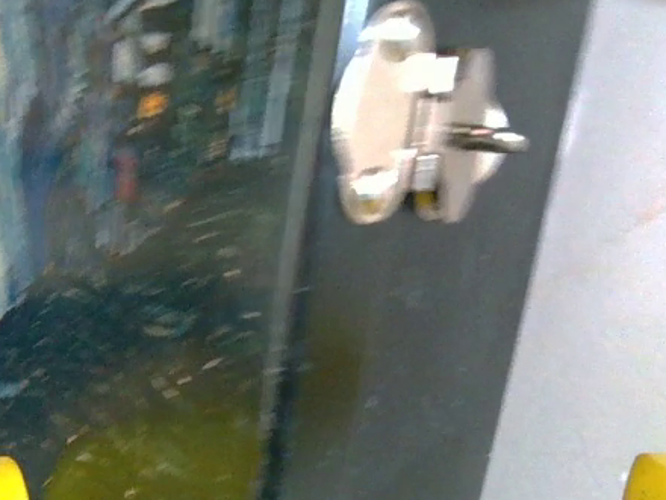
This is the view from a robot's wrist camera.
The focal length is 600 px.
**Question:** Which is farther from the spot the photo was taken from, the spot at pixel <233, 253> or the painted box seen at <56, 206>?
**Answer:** Probably the painted box seen at <56, 206>.

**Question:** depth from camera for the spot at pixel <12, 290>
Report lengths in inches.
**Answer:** It's about 3.7 inches away.

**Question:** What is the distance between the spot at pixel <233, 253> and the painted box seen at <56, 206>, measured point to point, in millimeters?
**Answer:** Estimated: 36 millimeters.

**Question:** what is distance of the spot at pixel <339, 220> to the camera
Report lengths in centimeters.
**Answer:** Its depth is about 6.2 centimeters.

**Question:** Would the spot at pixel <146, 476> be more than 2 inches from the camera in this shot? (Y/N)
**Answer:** Y

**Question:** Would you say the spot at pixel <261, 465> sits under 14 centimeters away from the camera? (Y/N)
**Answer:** Y

